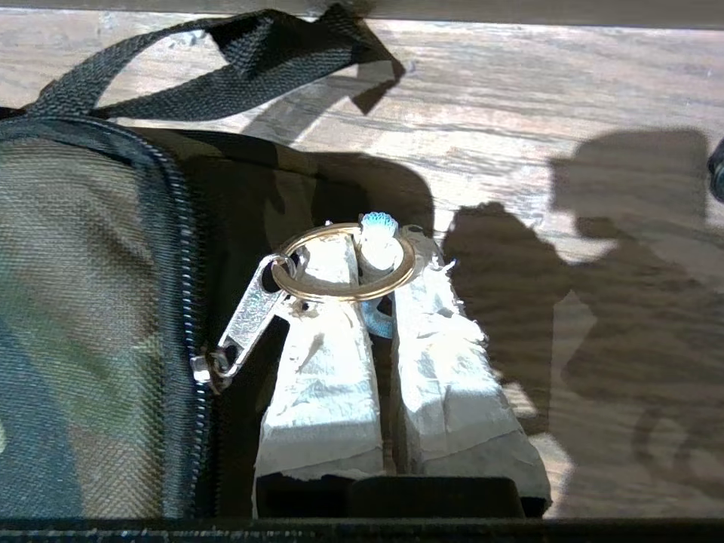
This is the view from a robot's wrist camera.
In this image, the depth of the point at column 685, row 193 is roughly 22.9 centimetres.
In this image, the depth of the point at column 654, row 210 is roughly 23.3 centimetres.
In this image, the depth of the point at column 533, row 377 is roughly 26.2 centimetres.
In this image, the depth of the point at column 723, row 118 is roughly 21.9 centimetres.
